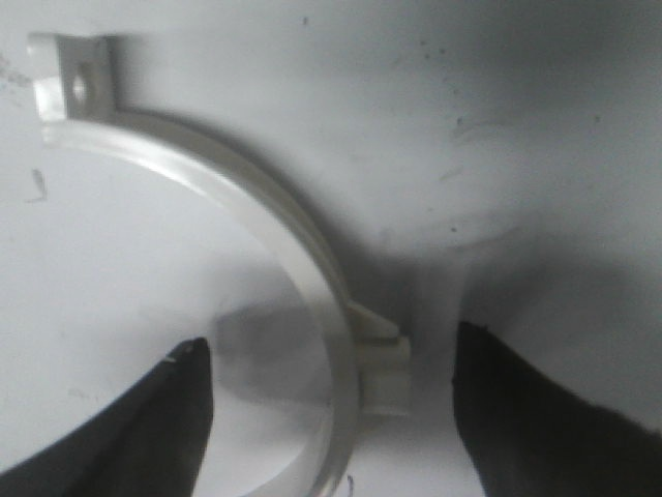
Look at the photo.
does pixel column 511, row 404 sit closer to the lens than pixel column 126, row 108 does
a. Yes b. No
a.
Pixel column 338, row 199 — depth?
a. 12 cm b. 20 cm
a.
Straight-line distance, pixel column 200, row 132 to pixel column 338, row 199?
a. 4 cm b. 7 cm
a.
Compute the depth of pixel column 553, row 324 in camera coordinates.
a. 22 cm b. 13 cm
b.
Estimate how far from the lens pixel column 658, row 353 is.
a. 6 cm b. 13 cm
b.
How far does pixel column 424, row 356 lie from the point of view of this shot?
a. 9 cm b. 13 cm
b.
how far apart pixel column 126, row 108 and pixel column 511, row 404
a. 6 cm b. 10 cm
b.
Tell me the distance from the camera to pixel column 200, row 132.
a. 7 cm b. 12 cm
b.
